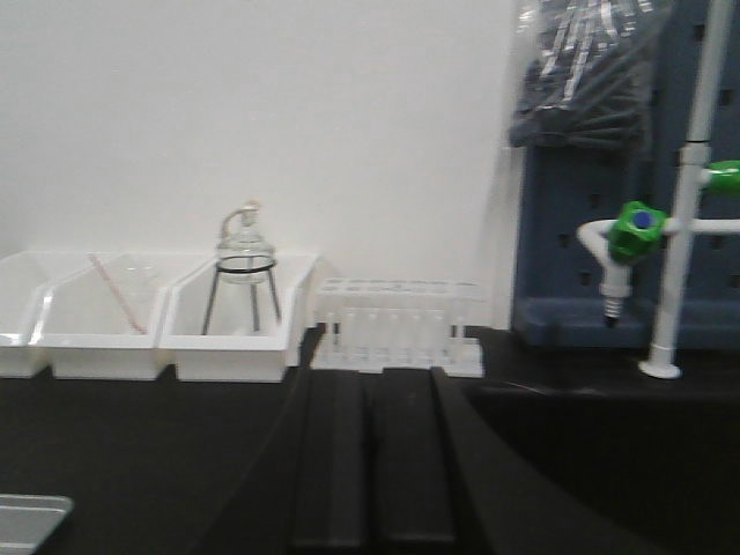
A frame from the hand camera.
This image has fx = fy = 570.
From this vantage point, how far off is point <404, 523>? Round it.
=> 8 cm
Say the depth of point <317, 264>. Round it.
=> 87 cm
Depth reading at point <177, 137>? Round it.
=> 85 cm
What distance is point <559, 434> from the camera at? Round it.
=> 67 cm
Guess how far point <649, 526> is from the lens. Round it.
=> 63 cm
how far is point <404, 523> from point <317, 264> in real life
Round it.
=> 79 cm
what depth is point <124, 365> at
Round it.
=> 71 cm
